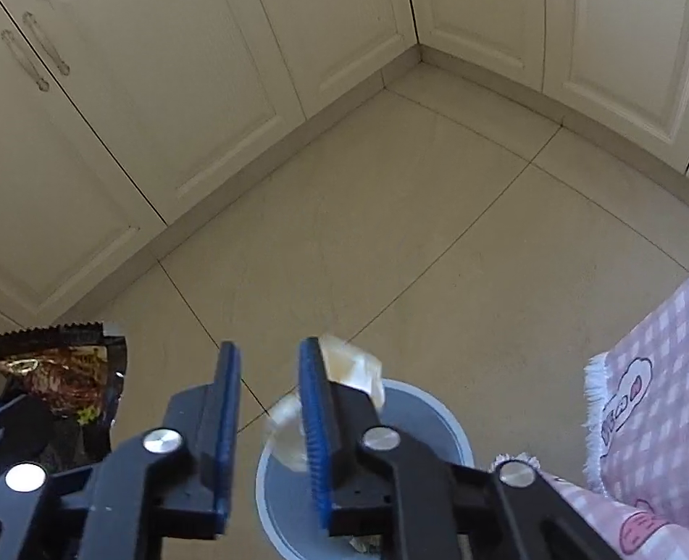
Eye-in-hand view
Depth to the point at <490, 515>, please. 6.6 cm
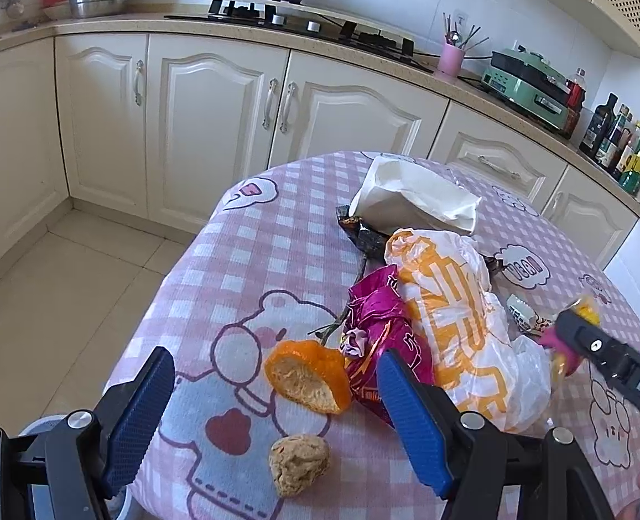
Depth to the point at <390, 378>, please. 11.0 cm
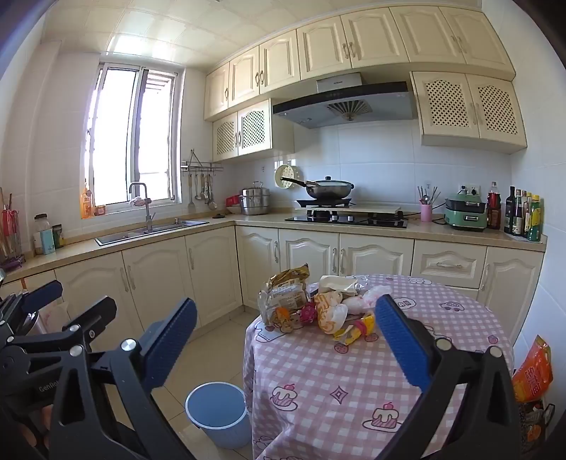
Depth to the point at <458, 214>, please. 87.1 cm
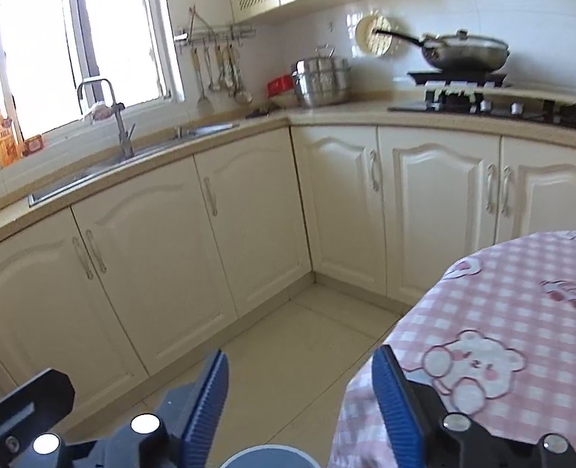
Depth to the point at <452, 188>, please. 95.4 cm
